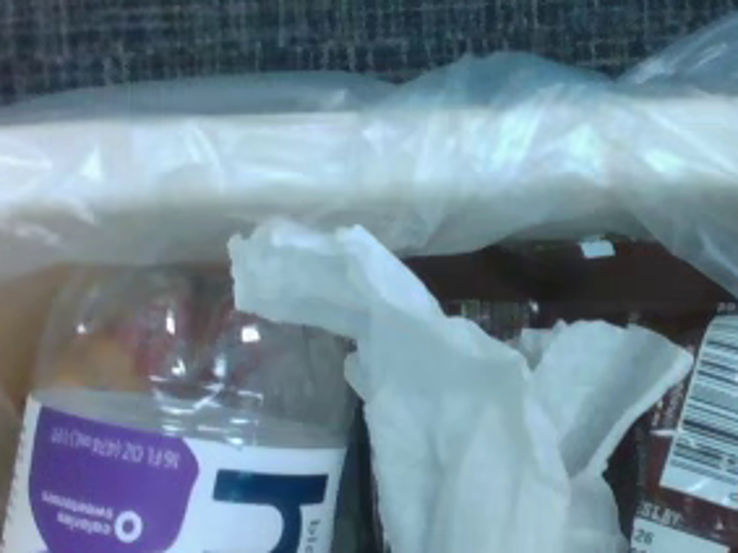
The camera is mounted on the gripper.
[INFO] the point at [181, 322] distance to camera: 12.2 in
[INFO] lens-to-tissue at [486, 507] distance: 11.5 in
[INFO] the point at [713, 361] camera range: 11.7 in
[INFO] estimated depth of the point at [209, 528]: 12.0 in
